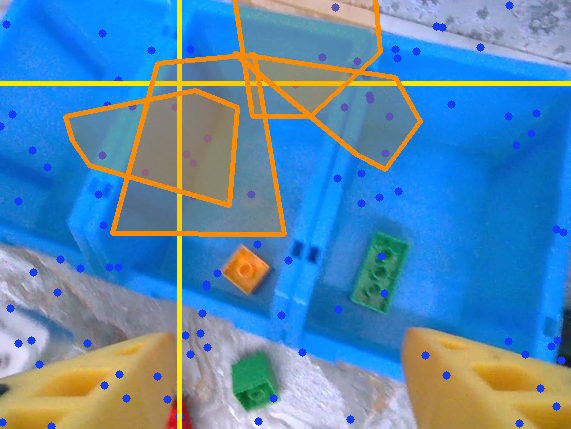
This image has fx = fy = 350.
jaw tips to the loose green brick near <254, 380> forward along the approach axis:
130 mm.
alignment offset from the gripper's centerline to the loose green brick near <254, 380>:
Left: 27 mm, down: 171 mm.
